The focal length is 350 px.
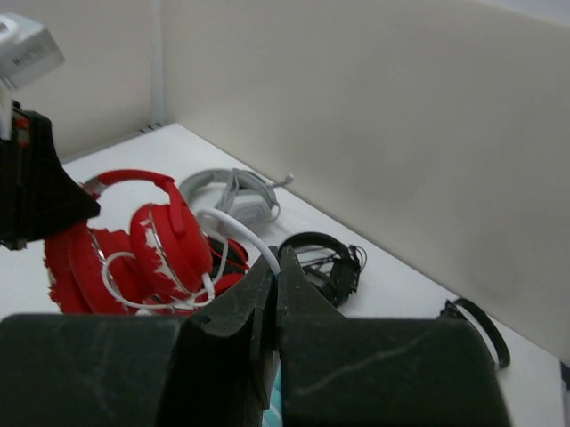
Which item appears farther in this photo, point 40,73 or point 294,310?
point 40,73

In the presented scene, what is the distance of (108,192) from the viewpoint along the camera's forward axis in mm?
729

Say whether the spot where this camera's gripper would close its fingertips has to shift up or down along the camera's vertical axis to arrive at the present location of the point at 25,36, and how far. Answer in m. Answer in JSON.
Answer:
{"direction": "up", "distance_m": 0.125}

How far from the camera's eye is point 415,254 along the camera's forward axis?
0.794m

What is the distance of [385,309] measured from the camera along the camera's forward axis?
704 mm

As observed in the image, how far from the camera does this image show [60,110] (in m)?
0.752

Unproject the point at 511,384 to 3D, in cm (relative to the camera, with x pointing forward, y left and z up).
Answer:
(65.3, -41.4, -32.9)

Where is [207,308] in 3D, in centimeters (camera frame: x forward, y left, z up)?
(8.1, 2.0, -2.3)

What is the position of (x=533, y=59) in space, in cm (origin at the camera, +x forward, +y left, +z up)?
(51.9, -36.1, 22.8)

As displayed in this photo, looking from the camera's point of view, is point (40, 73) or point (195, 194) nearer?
point (40, 73)

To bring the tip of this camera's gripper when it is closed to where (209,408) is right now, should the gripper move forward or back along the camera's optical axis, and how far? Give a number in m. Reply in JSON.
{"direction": "back", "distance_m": 0.104}

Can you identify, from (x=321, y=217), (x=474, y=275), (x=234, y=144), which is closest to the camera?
(x=474, y=275)

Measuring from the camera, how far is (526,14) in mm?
499

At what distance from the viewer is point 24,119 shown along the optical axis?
0.229 m

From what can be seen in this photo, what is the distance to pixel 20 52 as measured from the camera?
211 millimetres

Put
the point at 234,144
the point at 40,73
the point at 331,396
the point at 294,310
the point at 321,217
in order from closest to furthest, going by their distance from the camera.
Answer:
the point at 331,396 < the point at 294,310 < the point at 40,73 < the point at 321,217 < the point at 234,144

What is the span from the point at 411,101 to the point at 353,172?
0.198 meters

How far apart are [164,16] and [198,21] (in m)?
0.110

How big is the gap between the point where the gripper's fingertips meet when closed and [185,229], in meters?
0.169

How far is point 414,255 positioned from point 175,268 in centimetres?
63.6

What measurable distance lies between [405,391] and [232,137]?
926 mm

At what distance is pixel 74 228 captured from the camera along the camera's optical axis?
0.308 metres

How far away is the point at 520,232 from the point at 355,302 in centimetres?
33.7

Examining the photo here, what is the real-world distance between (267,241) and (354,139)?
0.937 feet

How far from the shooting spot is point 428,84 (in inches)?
24.01

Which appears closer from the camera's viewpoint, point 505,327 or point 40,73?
point 40,73

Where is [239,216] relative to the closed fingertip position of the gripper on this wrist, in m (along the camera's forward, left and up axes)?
(0.536, 0.099, 0.008)
